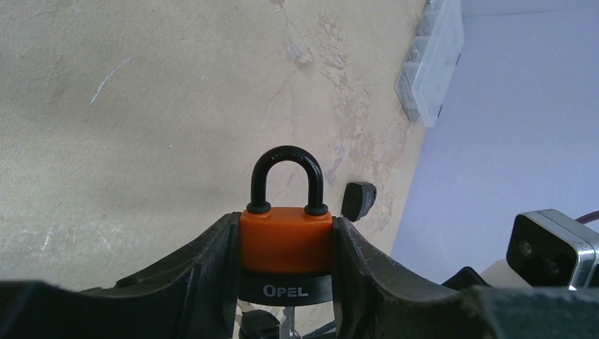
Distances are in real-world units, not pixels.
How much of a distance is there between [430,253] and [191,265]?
69.7cm

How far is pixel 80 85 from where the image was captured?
171 millimetres

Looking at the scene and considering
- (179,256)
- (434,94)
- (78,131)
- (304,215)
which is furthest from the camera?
(434,94)

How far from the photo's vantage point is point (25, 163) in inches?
6.33

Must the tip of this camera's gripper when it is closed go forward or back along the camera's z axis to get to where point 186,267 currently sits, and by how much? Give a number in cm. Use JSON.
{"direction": "back", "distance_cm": 6.7}

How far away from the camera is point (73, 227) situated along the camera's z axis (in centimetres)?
18.5

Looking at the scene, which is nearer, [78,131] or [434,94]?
[78,131]

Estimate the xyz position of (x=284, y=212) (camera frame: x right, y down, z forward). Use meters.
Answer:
(-0.009, 0.018, 0.137)

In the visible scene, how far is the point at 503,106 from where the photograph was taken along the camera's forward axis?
0.654 meters

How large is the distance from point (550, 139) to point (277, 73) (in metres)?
0.601

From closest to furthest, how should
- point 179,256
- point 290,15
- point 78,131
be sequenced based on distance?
point 179,256 < point 78,131 < point 290,15

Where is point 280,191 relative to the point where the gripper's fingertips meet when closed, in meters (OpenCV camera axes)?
(-0.018, -0.003, 0.187)

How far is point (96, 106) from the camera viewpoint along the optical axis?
18.0cm

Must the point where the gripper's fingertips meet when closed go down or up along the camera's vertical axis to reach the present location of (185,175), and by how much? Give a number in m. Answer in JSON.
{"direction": "up", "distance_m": 0.022}

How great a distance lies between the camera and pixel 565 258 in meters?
0.162

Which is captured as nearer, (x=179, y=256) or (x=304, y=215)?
(x=179, y=256)

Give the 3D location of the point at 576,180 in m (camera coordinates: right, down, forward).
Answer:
(0.511, 0.016, 0.563)

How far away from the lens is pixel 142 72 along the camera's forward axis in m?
0.196

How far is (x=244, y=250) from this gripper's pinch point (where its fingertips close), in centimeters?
2.6

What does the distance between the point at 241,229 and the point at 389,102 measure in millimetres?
431

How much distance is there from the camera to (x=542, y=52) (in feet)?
2.073

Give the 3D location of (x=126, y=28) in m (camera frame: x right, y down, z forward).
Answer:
(-0.108, -0.087, 0.182)

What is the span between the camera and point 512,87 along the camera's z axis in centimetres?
65.1

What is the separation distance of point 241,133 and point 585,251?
245mm

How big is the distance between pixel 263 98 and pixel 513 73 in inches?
25.05

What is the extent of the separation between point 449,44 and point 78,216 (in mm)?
598
